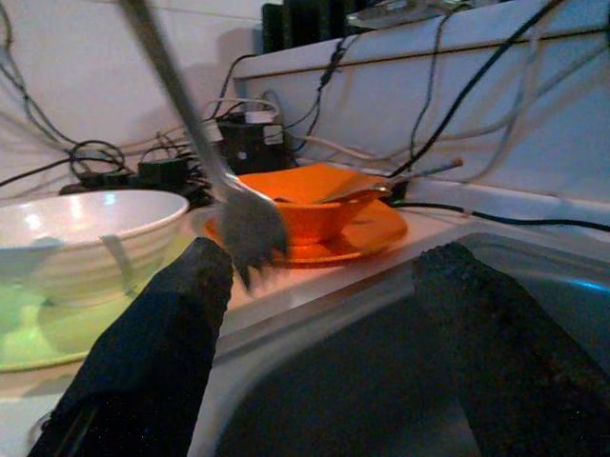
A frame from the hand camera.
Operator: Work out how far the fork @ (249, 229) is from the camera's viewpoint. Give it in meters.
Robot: 0.131 meters
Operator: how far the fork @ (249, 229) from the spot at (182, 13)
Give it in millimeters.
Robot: 794 millimeters
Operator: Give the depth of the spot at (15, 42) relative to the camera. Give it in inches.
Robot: 24.1 inches
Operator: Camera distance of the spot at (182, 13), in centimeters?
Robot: 76.1 centimeters
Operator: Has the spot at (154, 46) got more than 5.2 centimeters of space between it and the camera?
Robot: Yes
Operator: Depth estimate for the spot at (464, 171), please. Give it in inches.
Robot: 18.5 inches
